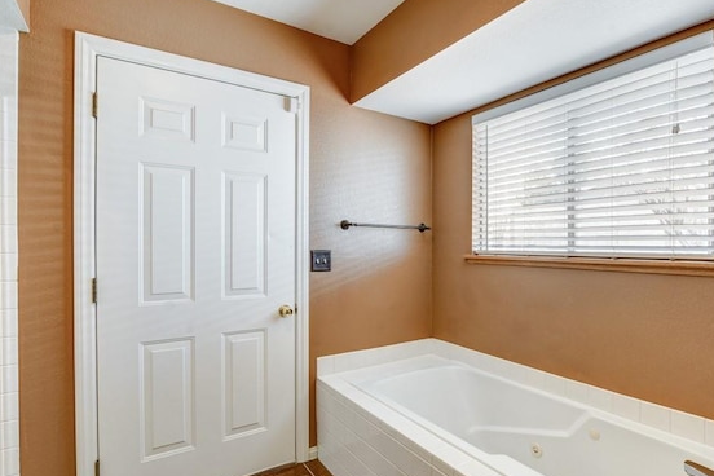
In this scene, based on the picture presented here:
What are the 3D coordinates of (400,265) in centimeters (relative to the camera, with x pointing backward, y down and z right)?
(-252, 18, 29)

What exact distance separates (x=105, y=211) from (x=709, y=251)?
93.8 inches

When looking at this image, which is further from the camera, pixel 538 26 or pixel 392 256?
pixel 392 256

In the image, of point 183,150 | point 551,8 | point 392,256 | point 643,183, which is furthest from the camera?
point 392,256

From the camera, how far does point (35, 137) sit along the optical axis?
1606 millimetres

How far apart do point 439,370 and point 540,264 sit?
863 mm

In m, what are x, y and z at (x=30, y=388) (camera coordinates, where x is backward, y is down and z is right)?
(-1.59, 0.59, -1.27)

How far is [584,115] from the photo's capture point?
1.79 m

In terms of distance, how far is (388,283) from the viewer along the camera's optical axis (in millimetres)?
2466

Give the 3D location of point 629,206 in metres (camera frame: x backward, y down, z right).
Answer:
(-1.61, -0.13, 1.16)

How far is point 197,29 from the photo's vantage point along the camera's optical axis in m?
1.91

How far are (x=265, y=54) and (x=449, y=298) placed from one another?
1779 mm

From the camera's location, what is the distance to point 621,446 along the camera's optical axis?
1521 millimetres

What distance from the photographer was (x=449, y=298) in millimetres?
2518

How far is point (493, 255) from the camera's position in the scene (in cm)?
223

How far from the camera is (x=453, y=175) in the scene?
2.50 metres

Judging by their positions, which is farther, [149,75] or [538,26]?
[149,75]

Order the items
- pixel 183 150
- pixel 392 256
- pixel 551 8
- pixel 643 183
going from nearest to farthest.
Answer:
pixel 551 8 → pixel 643 183 → pixel 183 150 → pixel 392 256

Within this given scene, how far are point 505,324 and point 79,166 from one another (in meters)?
2.15

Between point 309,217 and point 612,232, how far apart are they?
1477 mm

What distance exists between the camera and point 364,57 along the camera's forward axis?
2210 millimetres

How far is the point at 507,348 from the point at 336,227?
3.84 ft

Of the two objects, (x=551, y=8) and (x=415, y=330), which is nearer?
(x=551, y=8)
